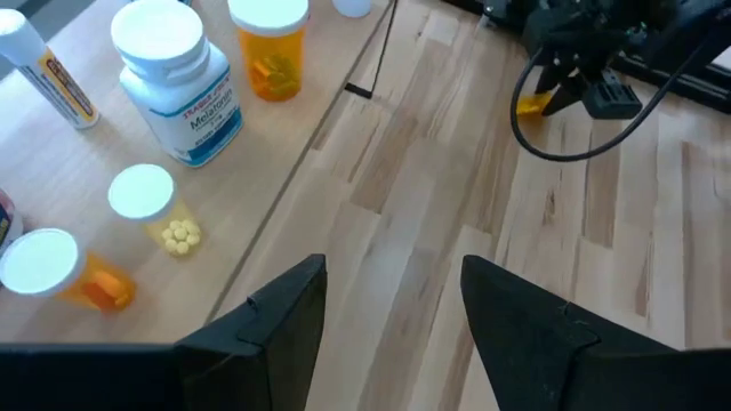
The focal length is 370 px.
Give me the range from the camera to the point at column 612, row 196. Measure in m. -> around 0.461 metres
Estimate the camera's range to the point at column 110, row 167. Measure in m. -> around 0.223 metres
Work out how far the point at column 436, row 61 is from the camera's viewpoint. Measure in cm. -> around 51.5 centimetres
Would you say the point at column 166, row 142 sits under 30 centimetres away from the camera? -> yes
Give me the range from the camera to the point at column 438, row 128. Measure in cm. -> around 46.5 centimetres
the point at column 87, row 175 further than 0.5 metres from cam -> no
